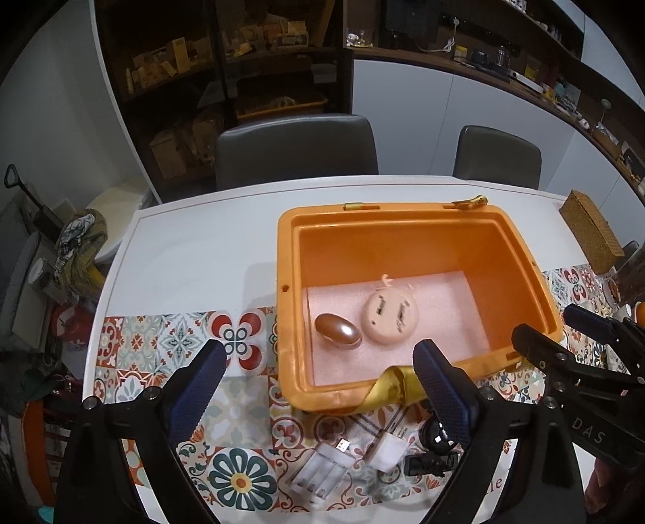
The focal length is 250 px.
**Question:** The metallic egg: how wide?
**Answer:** 3.2 cm

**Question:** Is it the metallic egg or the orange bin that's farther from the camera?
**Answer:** the metallic egg

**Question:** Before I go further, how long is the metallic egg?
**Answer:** 6.1 cm

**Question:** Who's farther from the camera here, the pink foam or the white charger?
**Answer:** the pink foam

